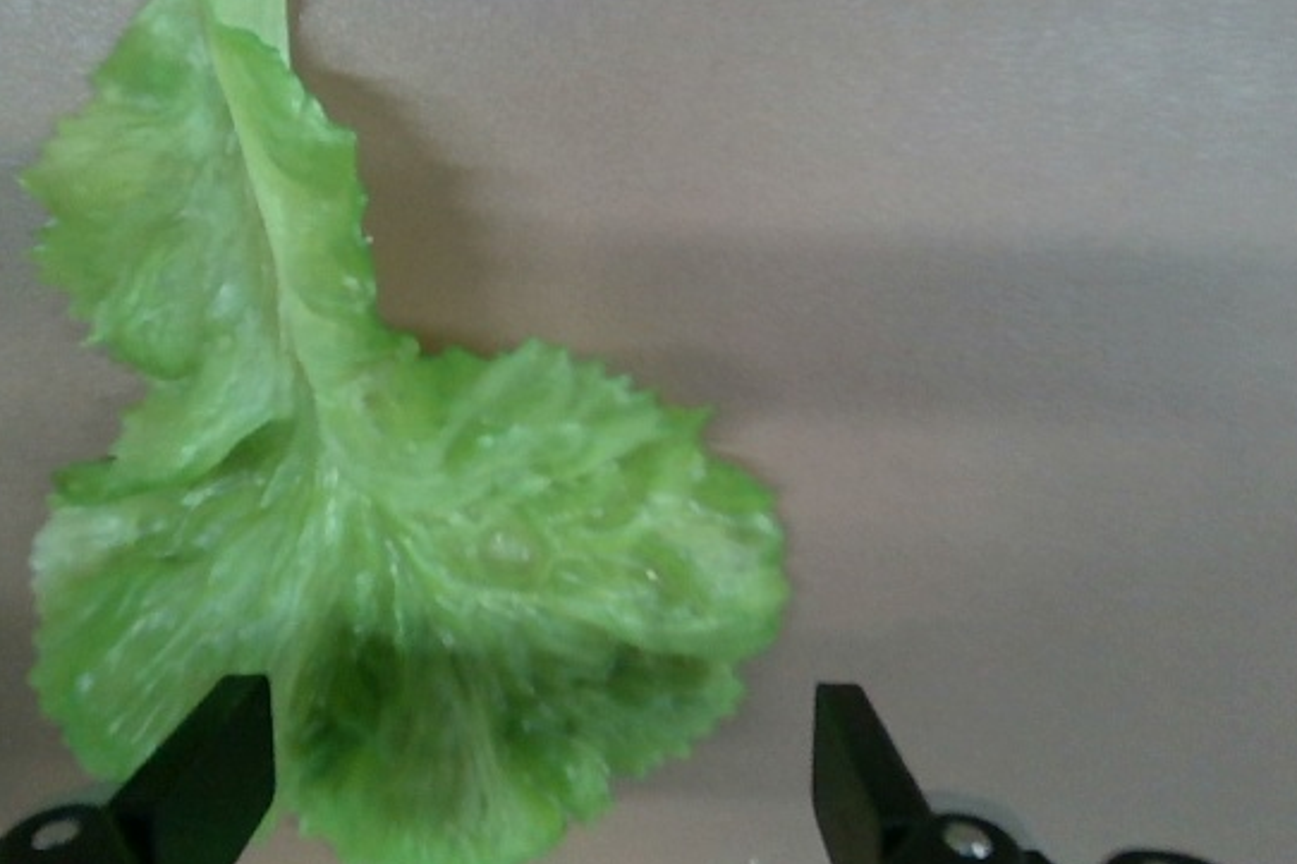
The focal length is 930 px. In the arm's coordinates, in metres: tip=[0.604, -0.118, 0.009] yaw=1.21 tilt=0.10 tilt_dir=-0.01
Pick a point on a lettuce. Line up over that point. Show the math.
Lettuce: pixel (491, 570)
Spot straight below the gripper: (550, 692)
Offset right in the image ≈ -0.010 m
Offset up in the image ≈ 0.025 m
Image right, in the arm's axes = (cos(yaw), sin(yaw)) = (cos(1.21), sin(1.21)) = (0.353, 0.936)
Image up, in the arm's axes = (-sin(yaw), cos(yaw)) = (-0.936, 0.353)
Move = offset right · image right + offset up · image up = -0.010 · (0.353, 0.936) + 0.025 · (-0.936, 0.353) = (-0.027, -0.001) m
New position = tip + move = (0.604, -0.118) + (-0.027, -0.001) = (0.577, -0.119) m
Distance to move = √((-0.027)² + (-0.001)²) = 0.027 m
Lined up to begin with (within 0.02 m)? 0.027 ≥ 0.02, so no
